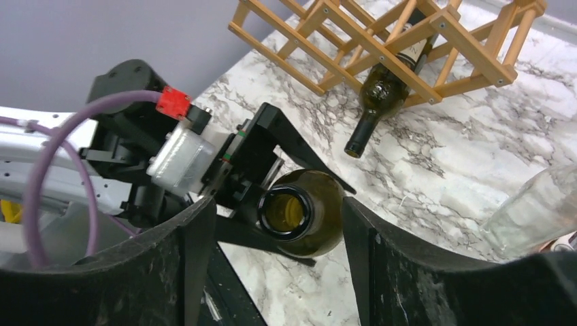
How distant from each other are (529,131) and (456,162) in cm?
12.1

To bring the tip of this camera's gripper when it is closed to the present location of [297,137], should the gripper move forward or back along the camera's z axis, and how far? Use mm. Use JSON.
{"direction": "forward", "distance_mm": 120}

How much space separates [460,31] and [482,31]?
0.481 feet

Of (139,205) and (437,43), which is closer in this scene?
(139,205)

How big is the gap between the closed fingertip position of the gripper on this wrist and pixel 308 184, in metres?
0.07

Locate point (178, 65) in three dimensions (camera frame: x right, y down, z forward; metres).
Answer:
(-0.273, -0.243, 0.719)

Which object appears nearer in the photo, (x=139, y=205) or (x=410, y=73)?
(x=410, y=73)

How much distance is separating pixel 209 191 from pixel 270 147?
0.224 feet

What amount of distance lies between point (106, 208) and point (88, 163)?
0.19 m

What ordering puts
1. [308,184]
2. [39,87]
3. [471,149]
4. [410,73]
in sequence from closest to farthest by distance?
1. [308,184]
2. [410,73]
3. [471,149]
4. [39,87]

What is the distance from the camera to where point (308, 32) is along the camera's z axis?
47.0 cm

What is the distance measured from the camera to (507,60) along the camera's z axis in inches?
14.01

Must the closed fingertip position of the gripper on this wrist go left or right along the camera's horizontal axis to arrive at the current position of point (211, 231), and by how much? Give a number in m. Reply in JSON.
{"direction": "left", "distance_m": 0.031}

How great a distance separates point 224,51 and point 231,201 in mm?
605

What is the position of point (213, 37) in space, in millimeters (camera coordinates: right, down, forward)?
(-188, -316, 726)

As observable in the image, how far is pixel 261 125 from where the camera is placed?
0.25 metres

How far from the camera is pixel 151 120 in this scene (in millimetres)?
245

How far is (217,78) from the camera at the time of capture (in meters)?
0.81

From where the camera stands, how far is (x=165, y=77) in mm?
719

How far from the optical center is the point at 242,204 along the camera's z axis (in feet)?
0.89

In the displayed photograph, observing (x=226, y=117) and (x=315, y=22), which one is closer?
(x=315, y=22)

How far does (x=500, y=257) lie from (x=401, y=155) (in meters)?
0.21

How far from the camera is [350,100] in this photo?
23.65 inches

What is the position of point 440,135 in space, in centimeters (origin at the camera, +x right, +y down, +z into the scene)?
(26.2, -5.1, 51.1)

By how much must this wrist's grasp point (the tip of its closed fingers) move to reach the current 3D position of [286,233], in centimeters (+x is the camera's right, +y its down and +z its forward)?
(0.3, 1.9, 1.4)

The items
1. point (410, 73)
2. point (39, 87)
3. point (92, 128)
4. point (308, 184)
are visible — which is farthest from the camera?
point (39, 87)

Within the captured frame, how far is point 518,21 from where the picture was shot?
0.39m
